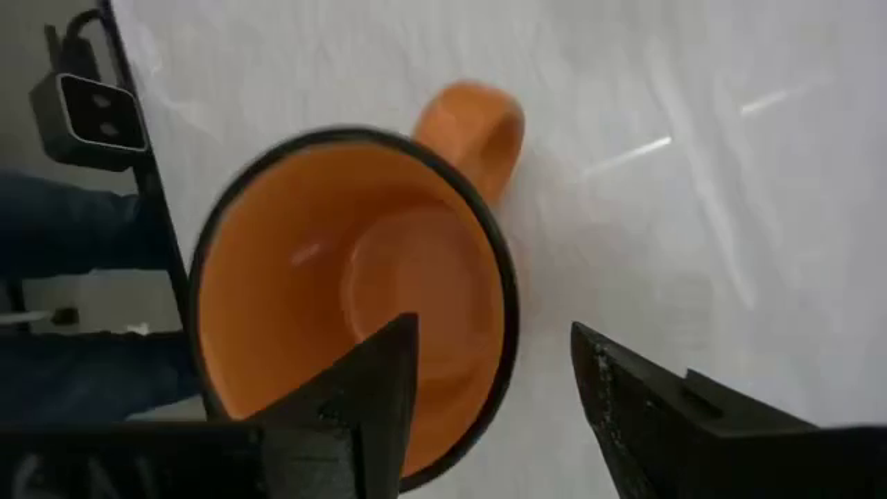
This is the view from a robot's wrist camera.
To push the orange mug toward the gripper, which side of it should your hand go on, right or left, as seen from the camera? left
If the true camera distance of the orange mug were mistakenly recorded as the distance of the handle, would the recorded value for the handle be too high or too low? too high
